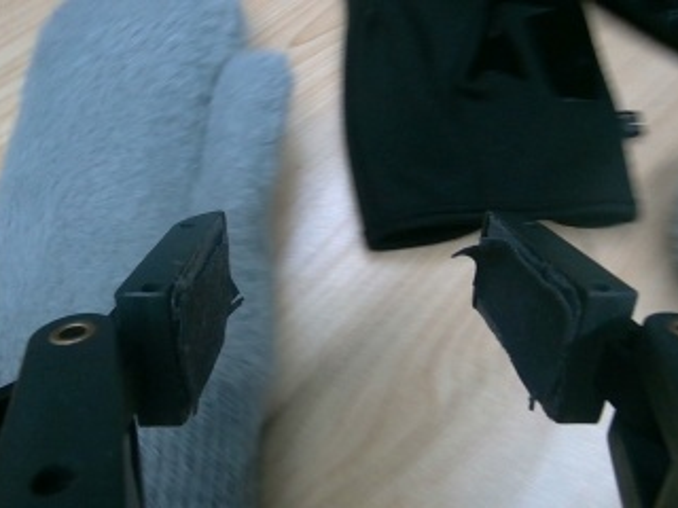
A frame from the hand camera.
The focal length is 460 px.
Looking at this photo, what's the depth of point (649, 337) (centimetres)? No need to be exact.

7

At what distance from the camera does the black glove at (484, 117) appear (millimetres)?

162

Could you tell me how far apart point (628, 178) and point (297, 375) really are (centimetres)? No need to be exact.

13

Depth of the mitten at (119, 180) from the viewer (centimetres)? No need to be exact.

16

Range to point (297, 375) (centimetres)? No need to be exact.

15

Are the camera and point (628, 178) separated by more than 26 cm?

nope

